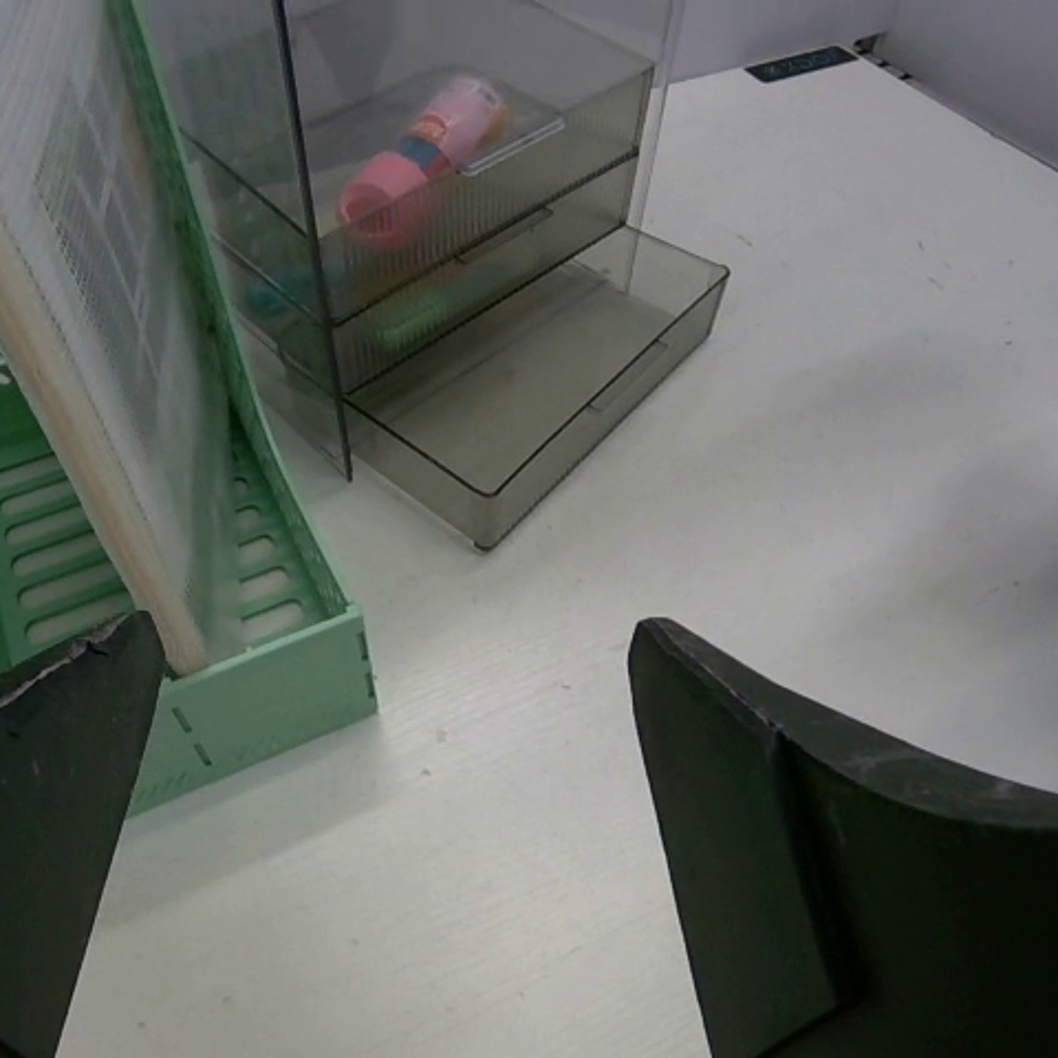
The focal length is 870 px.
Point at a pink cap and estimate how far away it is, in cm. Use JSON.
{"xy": [382, 208], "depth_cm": 40.3}
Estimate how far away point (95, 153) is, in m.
0.267
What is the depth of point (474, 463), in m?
0.510
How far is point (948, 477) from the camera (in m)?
0.495
